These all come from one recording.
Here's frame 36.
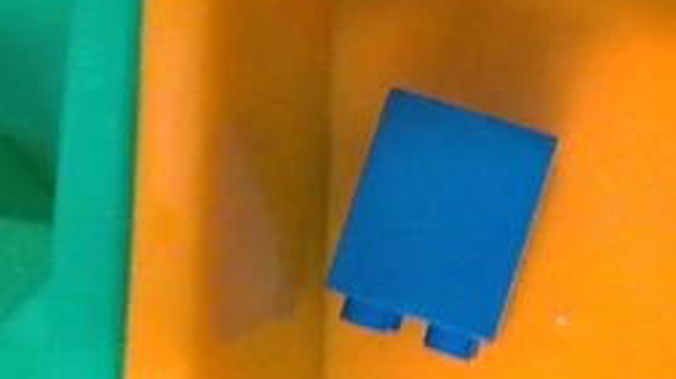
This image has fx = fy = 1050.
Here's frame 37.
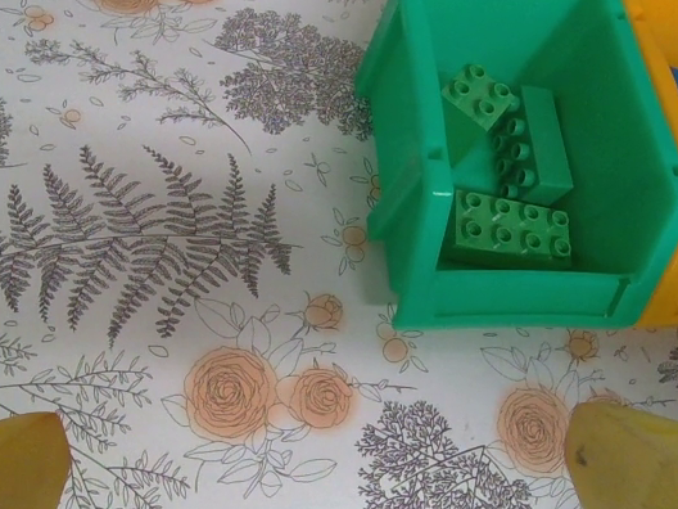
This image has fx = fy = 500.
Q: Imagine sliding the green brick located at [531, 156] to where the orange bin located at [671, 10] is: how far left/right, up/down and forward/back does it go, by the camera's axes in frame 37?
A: Right by 8.3 centimetres / up by 8.3 centimetres / forward by 1.1 centimetres.
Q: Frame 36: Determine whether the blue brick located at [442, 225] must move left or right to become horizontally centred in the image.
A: Left.
